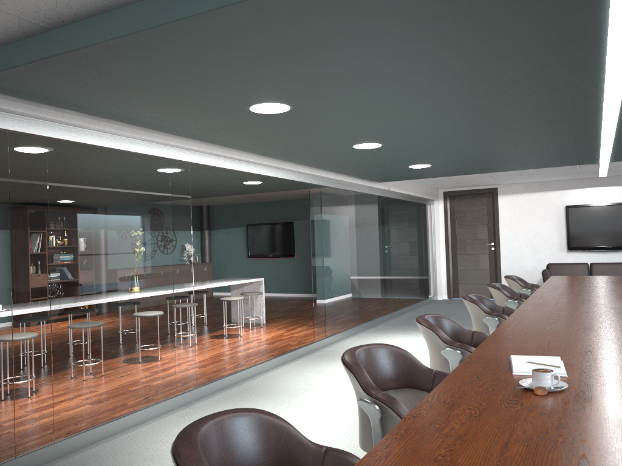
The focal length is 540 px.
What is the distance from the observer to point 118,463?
3.03 meters

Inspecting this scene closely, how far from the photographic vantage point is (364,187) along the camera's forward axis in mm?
7460

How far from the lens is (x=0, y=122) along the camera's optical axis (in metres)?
2.90

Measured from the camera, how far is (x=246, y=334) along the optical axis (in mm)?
7269

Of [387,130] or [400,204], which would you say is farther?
[400,204]

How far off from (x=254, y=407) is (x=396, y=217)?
17.3 feet

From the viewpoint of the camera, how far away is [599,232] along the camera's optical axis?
936 centimetres

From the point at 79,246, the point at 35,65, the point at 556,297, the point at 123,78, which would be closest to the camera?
the point at 35,65

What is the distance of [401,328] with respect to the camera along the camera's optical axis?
733 centimetres

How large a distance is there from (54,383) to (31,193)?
111 cm

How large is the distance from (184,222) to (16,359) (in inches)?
63.2

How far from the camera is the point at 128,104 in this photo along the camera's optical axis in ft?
10.1

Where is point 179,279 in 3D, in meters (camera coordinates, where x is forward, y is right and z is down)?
(4.13, -1.01, 0.36)

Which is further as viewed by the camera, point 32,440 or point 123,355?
point 123,355

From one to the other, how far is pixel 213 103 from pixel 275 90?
43 cm

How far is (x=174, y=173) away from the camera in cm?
413

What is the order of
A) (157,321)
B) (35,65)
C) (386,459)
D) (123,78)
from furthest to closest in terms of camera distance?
1. (157,321)
2. (123,78)
3. (35,65)
4. (386,459)

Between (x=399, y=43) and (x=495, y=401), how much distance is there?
147cm

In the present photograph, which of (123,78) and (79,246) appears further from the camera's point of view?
(79,246)

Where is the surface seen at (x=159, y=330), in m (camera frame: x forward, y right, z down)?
(3.91, -1.10, 0.71)

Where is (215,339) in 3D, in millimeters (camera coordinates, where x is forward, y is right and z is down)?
(6970, -1230, 1379)

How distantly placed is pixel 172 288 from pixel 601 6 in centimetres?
320

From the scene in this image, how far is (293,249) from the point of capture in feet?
40.2
